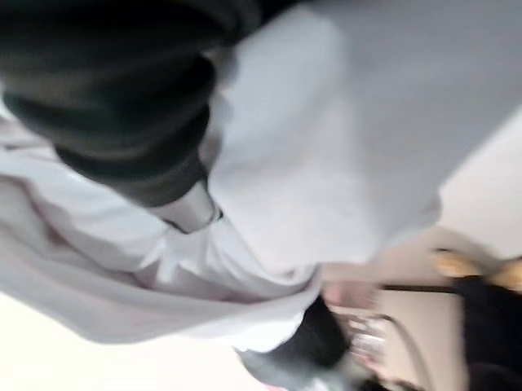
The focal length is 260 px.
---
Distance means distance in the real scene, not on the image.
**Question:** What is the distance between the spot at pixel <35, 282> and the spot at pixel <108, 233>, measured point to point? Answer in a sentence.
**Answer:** The distance separating the spot at pixel <35, 282> and the spot at pixel <108, 233> is roughly 4.0 centimetres.

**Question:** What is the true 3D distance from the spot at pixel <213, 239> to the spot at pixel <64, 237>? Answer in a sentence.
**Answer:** The straight-line distance between the spot at pixel <213, 239> and the spot at pixel <64, 237> is 8.0 centimetres.

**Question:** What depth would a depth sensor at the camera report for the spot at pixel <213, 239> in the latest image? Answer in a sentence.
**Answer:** The range from the camera to the spot at pixel <213, 239> in the latest image is 12.1 centimetres.

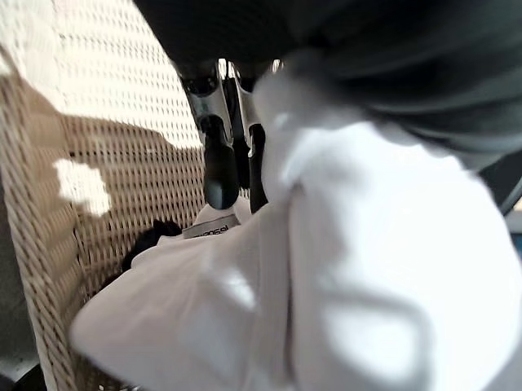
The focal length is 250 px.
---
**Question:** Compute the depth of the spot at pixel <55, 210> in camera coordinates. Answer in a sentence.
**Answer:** The estimated depth of the spot at pixel <55, 210> from the camera is 20.4 centimetres.

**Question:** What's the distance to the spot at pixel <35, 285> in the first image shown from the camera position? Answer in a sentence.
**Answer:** Along the camera's viewing axis, the spot at pixel <35, 285> in the first image shown is 12.5 centimetres out.

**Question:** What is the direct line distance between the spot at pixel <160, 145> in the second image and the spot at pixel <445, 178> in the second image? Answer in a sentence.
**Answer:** The vector from the spot at pixel <160, 145> in the second image to the spot at pixel <445, 178> in the second image has a length of 26.9 centimetres.

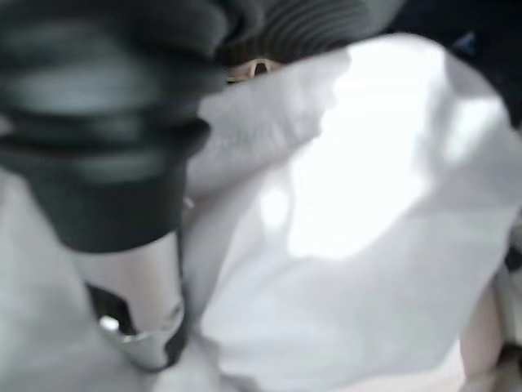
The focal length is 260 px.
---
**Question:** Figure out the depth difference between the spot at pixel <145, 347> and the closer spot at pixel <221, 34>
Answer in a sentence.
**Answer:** The depth offset of the spot at pixel <145, 347> relative to the spot at pixel <221, 34> is 3.6 centimetres.

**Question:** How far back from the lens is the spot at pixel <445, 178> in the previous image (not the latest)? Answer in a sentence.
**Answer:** The camera sees the spot at pixel <445, 178> in the previous image (not the latest) at a depth of 6.5 centimetres.

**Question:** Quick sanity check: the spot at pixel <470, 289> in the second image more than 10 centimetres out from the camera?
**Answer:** No.

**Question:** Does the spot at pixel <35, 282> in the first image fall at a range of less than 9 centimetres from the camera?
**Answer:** No.

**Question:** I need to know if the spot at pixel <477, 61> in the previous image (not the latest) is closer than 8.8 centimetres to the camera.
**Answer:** Yes.

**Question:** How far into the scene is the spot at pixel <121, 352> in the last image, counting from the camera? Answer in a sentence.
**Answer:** The spot at pixel <121, 352> in the last image is at a depth of 10.5 centimetres.

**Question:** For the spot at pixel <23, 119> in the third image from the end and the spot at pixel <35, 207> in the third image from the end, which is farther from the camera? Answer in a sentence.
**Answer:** Of the spot at pixel <23, 119> in the third image from the end and the spot at pixel <35, 207> in the third image from the end, the more remote from the camera is the spot at pixel <35, 207> in the third image from the end.

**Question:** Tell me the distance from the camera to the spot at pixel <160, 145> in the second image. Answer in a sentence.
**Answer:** Relative to the camera, the spot at pixel <160, 145> in the second image sits at a depth of 27.3 centimetres.

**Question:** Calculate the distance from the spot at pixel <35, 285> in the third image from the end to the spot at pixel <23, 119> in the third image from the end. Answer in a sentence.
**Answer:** Measured in 3D, the distance from the spot at pixel <35, 285> in the third image from the end to the spot at pixel <23, 119> in the third image from the end is 9.7 centimetres.

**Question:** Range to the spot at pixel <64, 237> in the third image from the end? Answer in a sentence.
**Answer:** From the lens, the spot at pixel <64, 237> in the third image from the end is about 13.3 centimetres away.

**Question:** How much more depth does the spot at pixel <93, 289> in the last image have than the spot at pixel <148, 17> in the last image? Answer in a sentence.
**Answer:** The extra depth of the spot at pixel <93, 289> in the last image over the spot at pixel <148, 17> in the last image is 3.7 centimetres.

